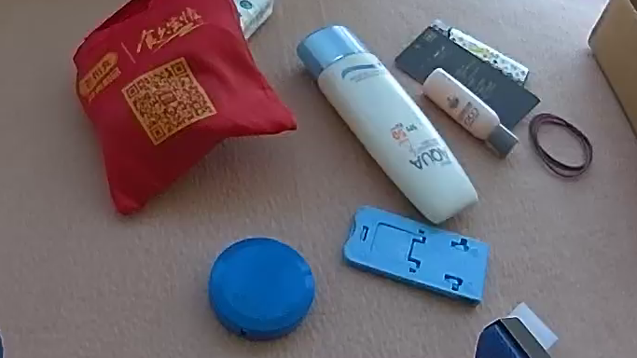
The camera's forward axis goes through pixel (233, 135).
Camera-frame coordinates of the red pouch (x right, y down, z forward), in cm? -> (-3.1, -2.4, 28.2)
